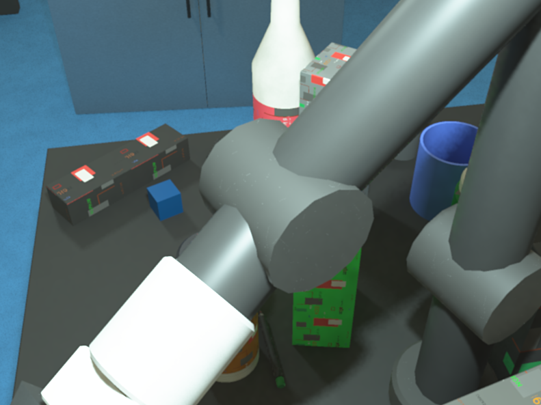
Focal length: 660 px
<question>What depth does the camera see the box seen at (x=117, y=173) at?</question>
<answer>Depth: 84.5 cm.</answer>
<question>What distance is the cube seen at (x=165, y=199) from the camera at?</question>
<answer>The camera is 81.8 cm from the cube seen at (x=165, y=199).</answer>
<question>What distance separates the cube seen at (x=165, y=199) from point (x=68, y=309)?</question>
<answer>roughly 17.7 cm</answer>
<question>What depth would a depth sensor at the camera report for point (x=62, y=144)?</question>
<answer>It's 210.9 cm away.</answer>
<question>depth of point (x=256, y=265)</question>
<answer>Looks like 38.0 cm.</answer>
